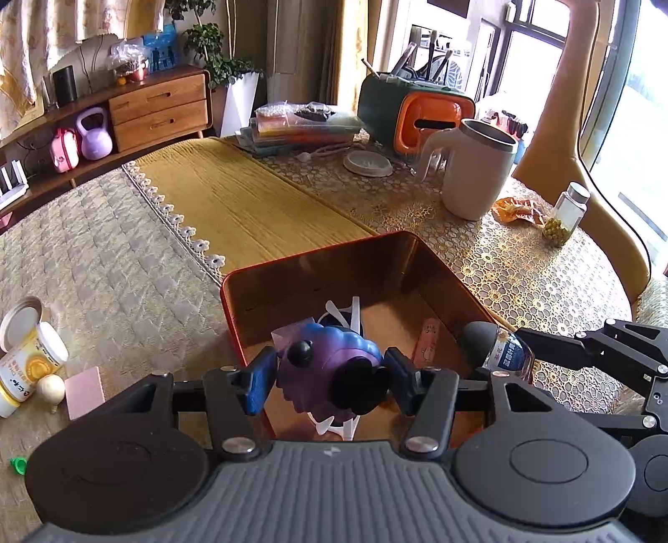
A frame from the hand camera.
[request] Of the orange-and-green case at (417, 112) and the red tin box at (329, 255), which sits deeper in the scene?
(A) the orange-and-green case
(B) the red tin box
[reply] A
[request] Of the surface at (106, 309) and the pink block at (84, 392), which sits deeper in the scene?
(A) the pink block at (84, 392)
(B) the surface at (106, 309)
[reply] B
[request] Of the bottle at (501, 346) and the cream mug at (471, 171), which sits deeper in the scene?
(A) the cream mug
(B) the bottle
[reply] A
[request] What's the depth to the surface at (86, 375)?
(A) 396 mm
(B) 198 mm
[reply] B
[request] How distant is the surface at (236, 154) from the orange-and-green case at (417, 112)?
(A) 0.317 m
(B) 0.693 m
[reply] A
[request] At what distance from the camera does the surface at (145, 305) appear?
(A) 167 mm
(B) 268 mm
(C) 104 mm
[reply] B
